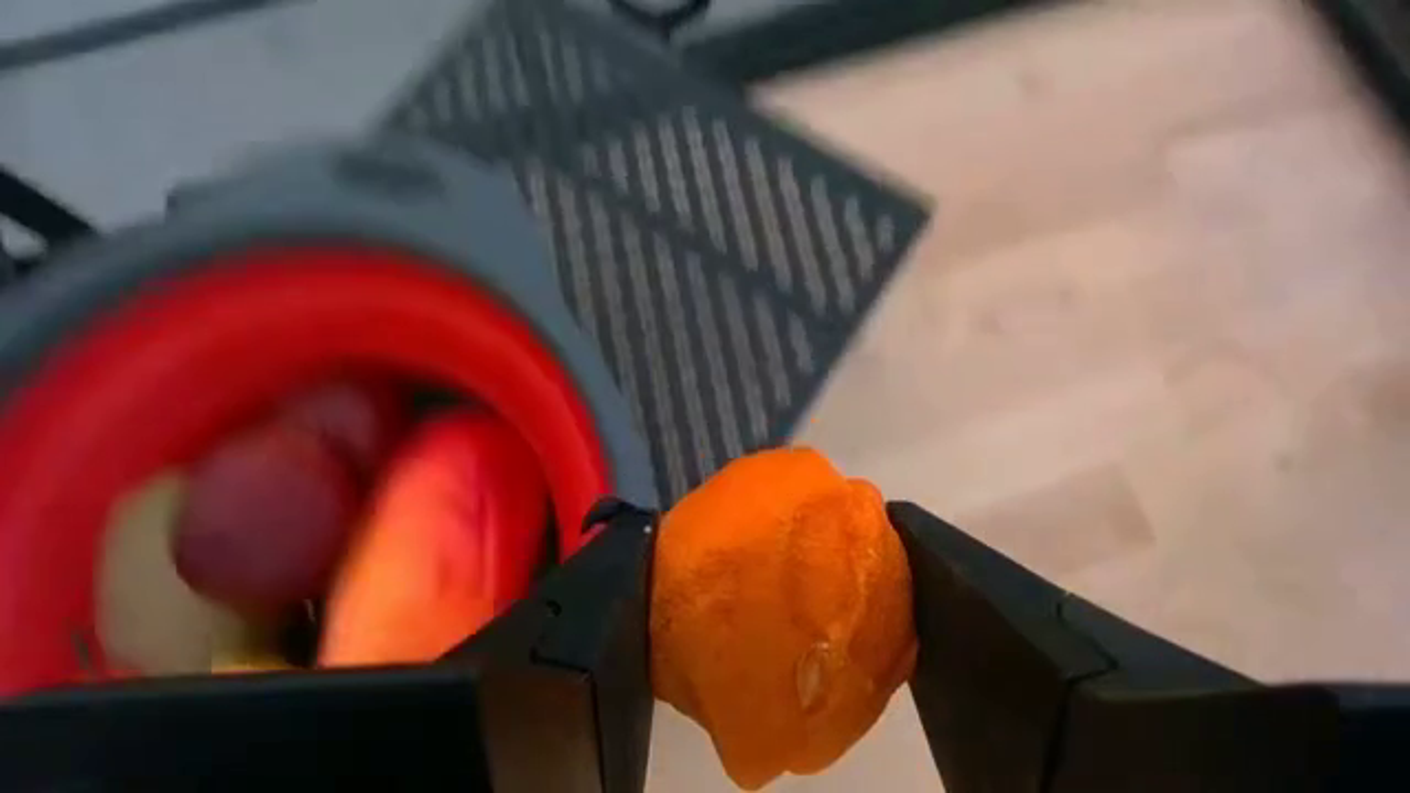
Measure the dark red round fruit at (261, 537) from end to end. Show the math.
Actual span ≈ 4.9 cm
Opposite edges: (243, 609), (290, 428)
Span in pixels = √((290 − 243)² + (609 − 428)²) = 187 px
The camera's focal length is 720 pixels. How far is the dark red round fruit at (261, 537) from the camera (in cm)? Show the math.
Distance = focal length × actual span / span in pixels = 720 × 4.9 / 187 = 18.9 cm
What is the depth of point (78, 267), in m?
0.190
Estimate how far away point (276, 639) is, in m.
0.197
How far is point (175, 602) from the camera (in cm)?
19.7
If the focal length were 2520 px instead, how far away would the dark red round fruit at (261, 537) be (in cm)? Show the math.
Distance = focal length × actual span / span in pixels = 2520 × 4.9 / 187 = 66.0 cm
